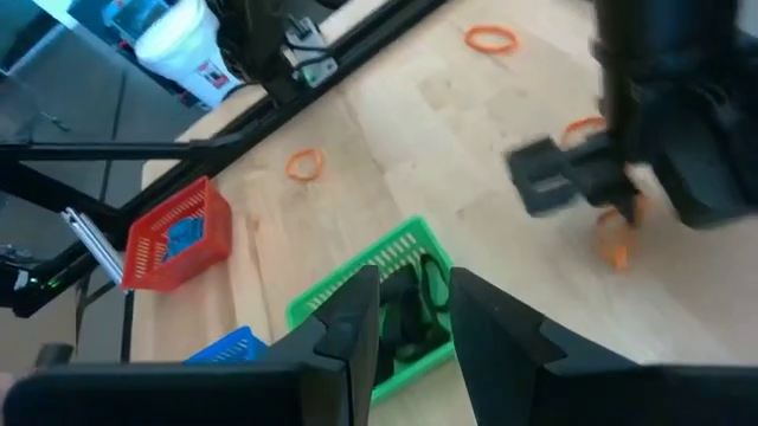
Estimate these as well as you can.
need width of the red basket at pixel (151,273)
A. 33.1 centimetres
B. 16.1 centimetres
B
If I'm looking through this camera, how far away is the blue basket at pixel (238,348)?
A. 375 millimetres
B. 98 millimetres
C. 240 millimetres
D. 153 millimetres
A
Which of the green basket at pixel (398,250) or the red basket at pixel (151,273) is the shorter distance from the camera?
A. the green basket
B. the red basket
A
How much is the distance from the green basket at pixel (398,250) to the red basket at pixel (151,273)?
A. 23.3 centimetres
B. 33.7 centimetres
B
